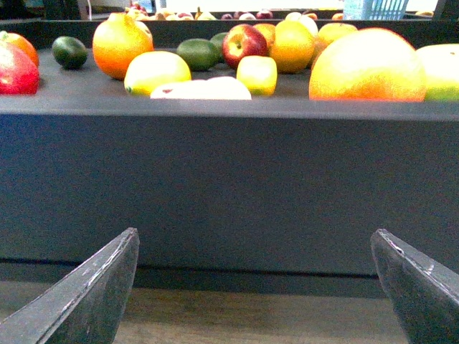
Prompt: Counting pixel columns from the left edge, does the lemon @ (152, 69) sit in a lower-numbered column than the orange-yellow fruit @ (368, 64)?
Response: yes

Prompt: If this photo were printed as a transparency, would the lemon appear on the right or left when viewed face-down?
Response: right

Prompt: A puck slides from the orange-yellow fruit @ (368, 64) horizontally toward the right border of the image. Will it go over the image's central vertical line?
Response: no

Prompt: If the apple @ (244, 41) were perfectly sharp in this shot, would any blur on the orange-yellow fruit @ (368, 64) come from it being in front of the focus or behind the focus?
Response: in front of the focus

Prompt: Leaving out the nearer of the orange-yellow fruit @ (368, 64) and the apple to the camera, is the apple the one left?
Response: yes

